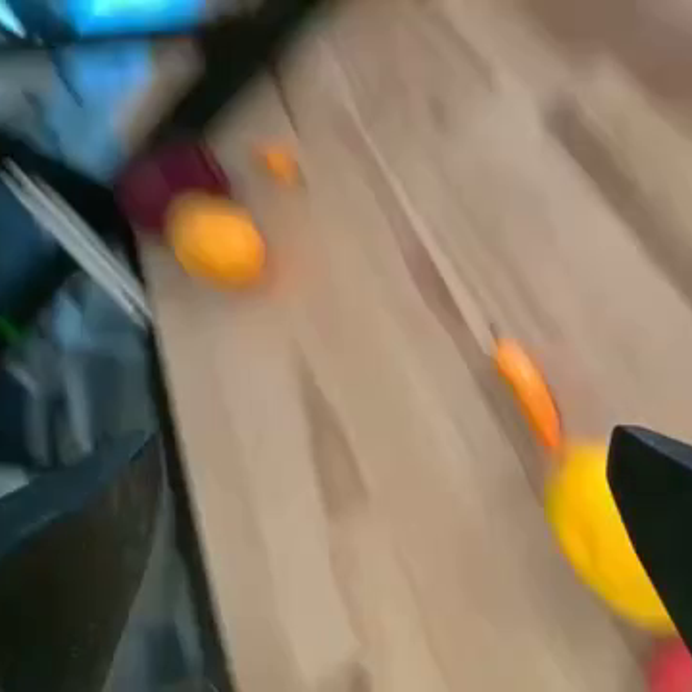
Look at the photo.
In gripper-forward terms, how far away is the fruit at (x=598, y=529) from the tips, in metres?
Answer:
0.087 m
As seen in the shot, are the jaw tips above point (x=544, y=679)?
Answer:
yes
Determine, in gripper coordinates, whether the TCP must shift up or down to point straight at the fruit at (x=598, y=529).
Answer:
down
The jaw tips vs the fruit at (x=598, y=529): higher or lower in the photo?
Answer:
higher
